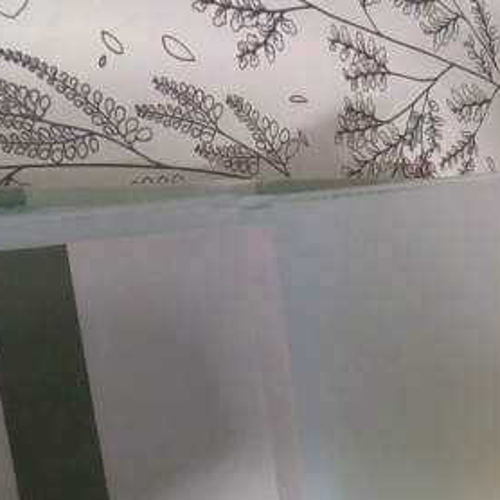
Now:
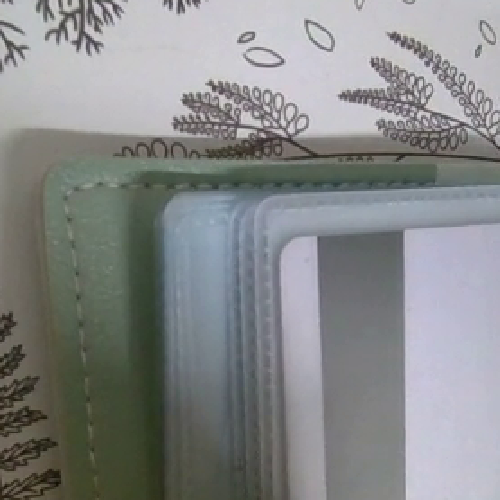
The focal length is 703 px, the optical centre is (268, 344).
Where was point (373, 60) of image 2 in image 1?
out of view
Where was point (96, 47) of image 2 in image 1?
out of view
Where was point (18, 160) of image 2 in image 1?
out of view
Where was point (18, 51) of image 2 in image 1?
out of view
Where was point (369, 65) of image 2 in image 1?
out of view
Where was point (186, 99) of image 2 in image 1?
out of view
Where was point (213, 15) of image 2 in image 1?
out of view
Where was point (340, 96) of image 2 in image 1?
out of view
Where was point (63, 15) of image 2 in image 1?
out of view
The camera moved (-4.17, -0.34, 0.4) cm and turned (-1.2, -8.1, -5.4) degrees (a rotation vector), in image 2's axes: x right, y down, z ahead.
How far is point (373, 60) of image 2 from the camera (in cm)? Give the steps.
In image 1: out of view, so can't triangulate
Estimated depth ≈ 10.6 cm
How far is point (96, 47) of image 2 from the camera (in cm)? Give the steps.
In image 1: out of view, so can't triangulate
Estimated depth ≈ 8.5 cm
